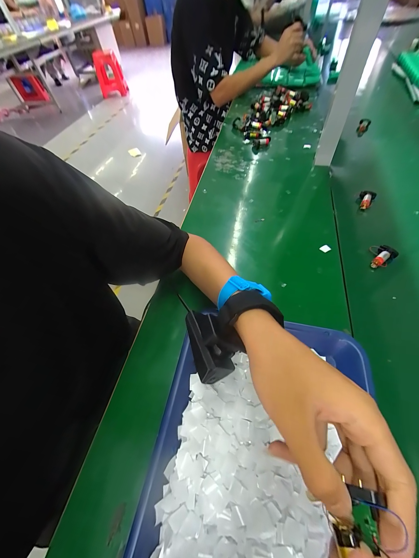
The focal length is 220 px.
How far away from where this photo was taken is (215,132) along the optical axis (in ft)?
3.692

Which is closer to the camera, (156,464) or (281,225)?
(156,464)

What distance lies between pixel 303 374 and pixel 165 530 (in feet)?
0.792

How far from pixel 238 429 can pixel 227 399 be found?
0.035 metres

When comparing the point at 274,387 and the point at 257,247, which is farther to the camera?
the point at 257,247

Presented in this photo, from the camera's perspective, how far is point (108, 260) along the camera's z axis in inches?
10.06

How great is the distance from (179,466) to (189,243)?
0.286 metres

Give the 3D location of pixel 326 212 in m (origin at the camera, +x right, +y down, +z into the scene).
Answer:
(0.273, -0.155, 0.507)

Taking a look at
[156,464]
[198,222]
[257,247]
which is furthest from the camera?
[198,222]

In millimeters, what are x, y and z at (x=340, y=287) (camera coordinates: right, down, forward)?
(233, 15, 385)

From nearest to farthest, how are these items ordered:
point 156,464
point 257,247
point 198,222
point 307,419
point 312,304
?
point 307,419
point 156,464
point 312,304
point 257,247
point 198,222

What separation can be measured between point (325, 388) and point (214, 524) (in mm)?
217

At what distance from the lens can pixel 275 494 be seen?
0.767ft

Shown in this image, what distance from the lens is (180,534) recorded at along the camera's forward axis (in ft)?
0.740

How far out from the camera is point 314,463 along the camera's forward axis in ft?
0.428

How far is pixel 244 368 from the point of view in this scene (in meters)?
0.316

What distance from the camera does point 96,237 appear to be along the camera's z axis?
22.7cm

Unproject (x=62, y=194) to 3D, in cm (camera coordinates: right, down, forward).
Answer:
(-13.1, -7.6, 19.4)

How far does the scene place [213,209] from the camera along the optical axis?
21.34 inches

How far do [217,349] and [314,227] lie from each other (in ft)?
1.356

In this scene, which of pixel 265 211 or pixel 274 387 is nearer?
pixel 274 387

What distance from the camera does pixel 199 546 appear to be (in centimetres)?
22.0

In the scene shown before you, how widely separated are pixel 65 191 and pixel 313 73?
131.1cm
